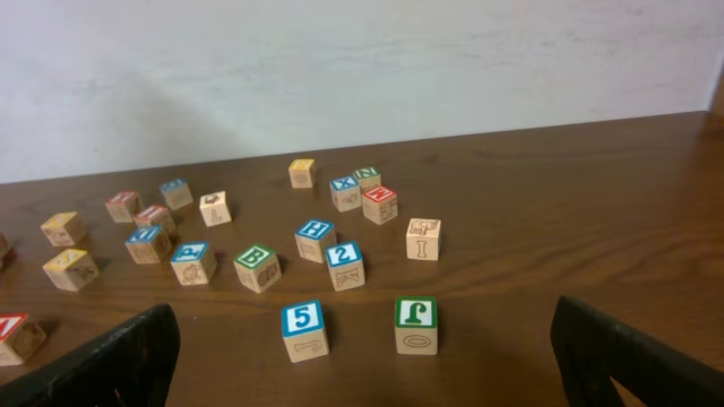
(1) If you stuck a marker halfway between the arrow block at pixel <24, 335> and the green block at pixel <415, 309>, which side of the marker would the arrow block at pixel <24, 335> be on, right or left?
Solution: left
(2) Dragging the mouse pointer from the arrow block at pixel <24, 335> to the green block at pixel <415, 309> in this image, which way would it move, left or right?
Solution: right
